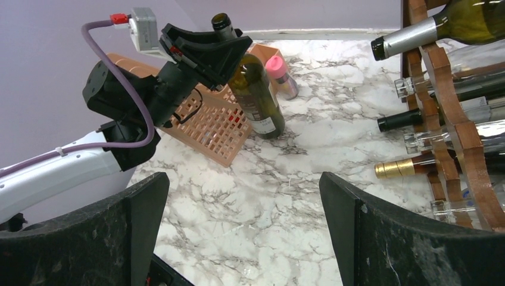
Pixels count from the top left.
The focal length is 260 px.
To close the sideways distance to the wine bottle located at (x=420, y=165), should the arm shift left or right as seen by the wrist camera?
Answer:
right
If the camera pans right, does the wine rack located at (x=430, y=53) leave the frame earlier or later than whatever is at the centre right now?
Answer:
later
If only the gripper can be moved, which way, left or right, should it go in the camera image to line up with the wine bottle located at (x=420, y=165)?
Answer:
right
